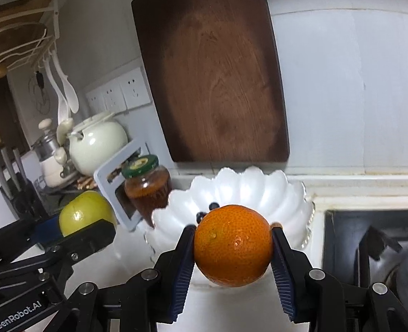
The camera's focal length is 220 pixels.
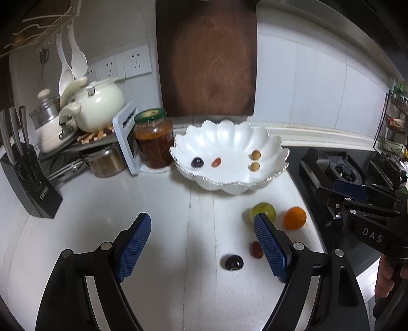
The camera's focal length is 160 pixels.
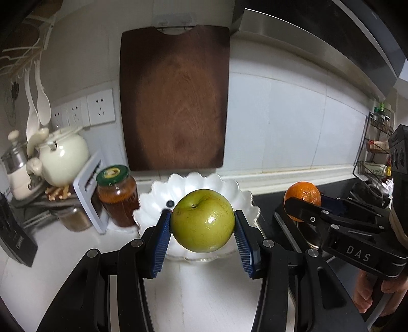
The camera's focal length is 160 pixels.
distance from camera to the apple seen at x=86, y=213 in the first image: 14 centimetres
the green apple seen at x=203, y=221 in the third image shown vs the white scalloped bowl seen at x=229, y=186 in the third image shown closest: the green apple
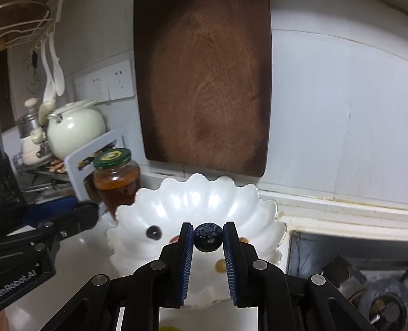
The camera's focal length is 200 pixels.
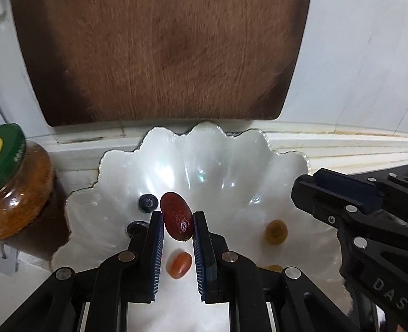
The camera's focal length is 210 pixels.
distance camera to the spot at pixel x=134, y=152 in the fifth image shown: 22 centimetres
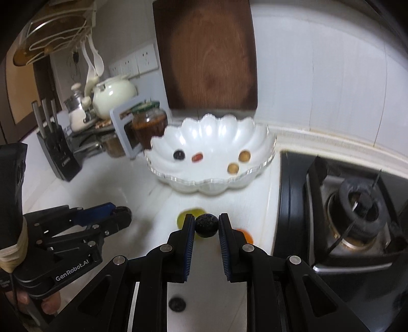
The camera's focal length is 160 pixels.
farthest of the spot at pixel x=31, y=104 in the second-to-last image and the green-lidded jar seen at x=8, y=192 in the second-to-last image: the spot at pixel x=31, y=104 in the second-to-last image
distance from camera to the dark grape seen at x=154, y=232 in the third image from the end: 33 centimetres
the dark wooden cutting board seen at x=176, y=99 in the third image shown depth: 34 centimetres
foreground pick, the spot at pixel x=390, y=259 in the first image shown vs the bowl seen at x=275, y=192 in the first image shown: the spot at pixel x=390, y=259 in the first image shown
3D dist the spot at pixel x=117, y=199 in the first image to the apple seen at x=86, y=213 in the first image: 33 centimetres
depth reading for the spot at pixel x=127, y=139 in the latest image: 40 centimetres
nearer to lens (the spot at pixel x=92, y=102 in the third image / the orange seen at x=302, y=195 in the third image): the orange seen at x=302, y=195 in the third image
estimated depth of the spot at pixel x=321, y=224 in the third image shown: 9 centimetres
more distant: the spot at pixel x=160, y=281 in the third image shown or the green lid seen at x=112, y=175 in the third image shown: the green lid seen at x=112, y=175 in the third image shown
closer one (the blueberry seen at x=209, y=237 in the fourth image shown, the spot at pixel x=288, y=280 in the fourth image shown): the spot at pixel x=288, y=280 in the fourth image shown
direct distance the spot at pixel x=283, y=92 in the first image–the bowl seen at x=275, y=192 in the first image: 19 centimetres
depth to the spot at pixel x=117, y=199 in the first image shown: 45 centimetres
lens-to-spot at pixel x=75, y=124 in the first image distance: 69 centimetres
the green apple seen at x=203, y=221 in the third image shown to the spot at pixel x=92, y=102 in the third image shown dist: 43 centimetres
